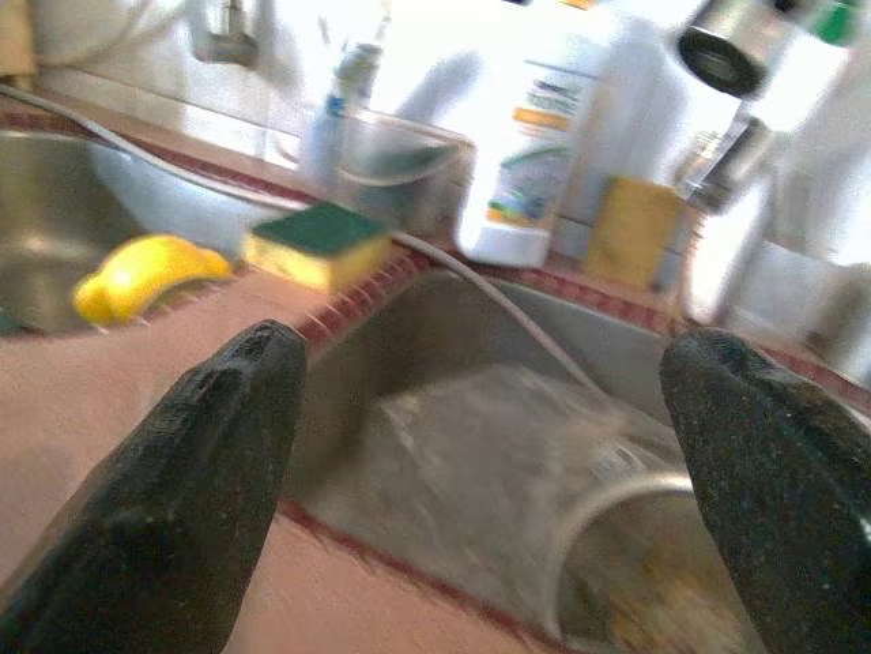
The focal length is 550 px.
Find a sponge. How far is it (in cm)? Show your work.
Position in the image: (324, 245)
Opposite edges: (264, 223), (377, 267)
Size in the image = √((377 - 264)² + (267 - 223)²) = 121 px
Actual size ≈ 8.3 cm
Distance from the camera = focal length × actual size / size in the image = 550 × 8.3 / 121 = 37.7 cm
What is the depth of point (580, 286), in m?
0.461
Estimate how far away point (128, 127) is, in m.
0.603
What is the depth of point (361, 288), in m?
0.372
